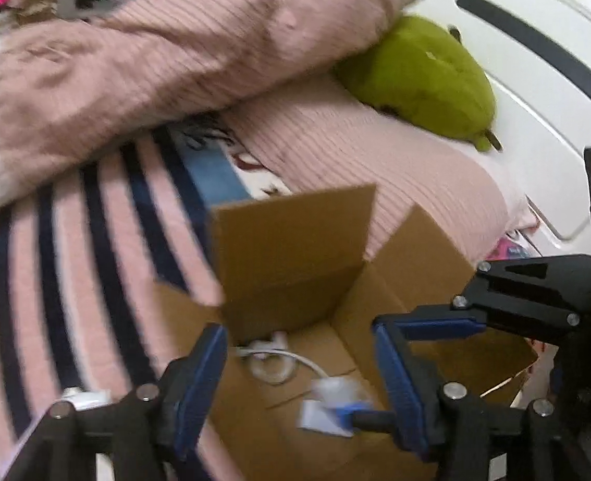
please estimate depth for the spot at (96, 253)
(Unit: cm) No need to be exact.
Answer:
~31 centimetres
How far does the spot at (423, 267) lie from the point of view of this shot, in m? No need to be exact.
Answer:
~0.23 metres
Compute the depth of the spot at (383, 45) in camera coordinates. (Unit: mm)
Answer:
~492 millimetres
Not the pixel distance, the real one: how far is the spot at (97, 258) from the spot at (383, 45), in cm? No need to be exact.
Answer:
~57 centimetres
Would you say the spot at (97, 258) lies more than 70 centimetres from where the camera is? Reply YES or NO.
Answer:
NO
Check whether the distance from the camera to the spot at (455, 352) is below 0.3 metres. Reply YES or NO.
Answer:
YES
